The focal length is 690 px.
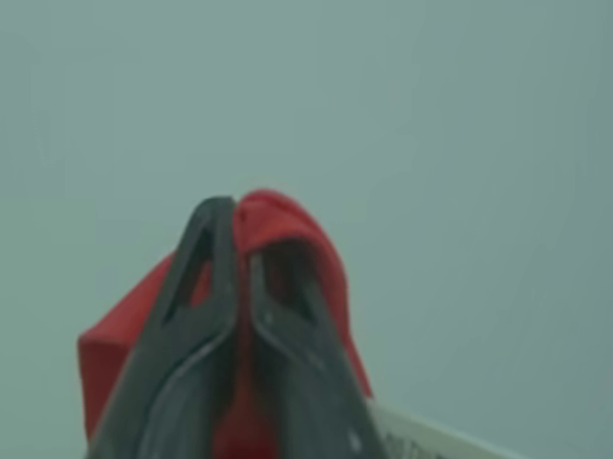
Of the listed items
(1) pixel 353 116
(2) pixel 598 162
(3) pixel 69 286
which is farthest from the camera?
(2) pixel 598 162

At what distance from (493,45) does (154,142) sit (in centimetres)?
33.9

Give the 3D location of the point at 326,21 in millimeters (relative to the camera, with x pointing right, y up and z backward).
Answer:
(17, 170, -553)

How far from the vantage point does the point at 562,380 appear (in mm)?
686

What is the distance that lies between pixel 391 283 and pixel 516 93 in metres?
0.223

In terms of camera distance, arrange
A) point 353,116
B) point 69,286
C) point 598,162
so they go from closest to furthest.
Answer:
point 69,286
point 353,116
point 598,162

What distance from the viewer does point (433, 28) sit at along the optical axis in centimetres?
60.6

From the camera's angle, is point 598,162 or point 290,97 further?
point 598,162

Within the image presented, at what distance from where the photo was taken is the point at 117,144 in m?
0.472

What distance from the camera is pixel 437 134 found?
2.010 feet

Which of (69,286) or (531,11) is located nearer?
(69,286)

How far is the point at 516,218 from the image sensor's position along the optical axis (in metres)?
0.657

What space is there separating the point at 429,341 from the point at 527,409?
0.438 feet

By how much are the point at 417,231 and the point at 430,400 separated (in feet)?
0.479

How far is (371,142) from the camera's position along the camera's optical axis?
579 millimetres

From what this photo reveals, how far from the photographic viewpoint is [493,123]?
64.3cm

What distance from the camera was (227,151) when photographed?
20.24 inches

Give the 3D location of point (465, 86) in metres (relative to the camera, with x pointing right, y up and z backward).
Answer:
(0.143, 0.129, -0.626)

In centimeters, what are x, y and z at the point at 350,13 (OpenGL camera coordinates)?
(3.7, 17.9, -56.4)

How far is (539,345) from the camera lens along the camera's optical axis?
67.1cm

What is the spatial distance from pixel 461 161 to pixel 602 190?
0.585ft

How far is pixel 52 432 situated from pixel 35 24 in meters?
0.278

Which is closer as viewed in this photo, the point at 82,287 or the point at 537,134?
the point at 82,287
